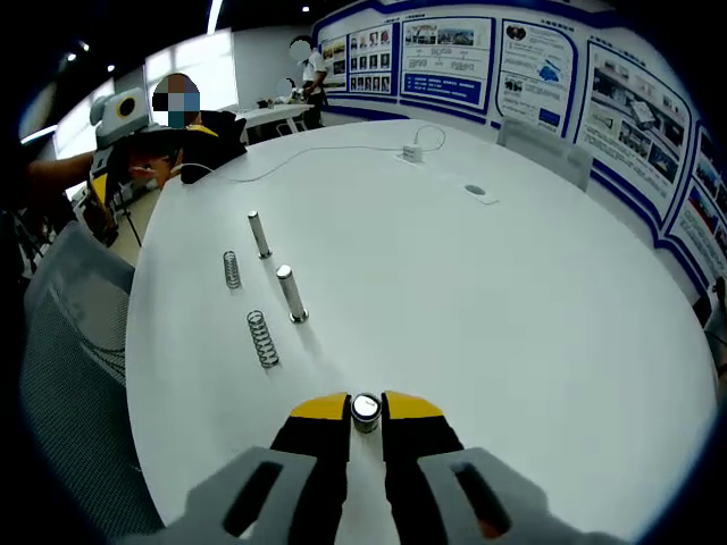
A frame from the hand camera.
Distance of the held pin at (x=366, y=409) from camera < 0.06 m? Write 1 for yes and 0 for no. 0
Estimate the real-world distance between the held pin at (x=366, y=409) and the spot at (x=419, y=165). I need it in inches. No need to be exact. 20 in
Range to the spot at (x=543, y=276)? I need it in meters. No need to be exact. 0.25 m
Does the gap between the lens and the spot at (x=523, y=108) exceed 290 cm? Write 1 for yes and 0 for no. 0
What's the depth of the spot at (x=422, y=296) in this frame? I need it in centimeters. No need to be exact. 22 cm
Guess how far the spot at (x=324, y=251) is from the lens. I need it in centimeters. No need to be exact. 27 cm
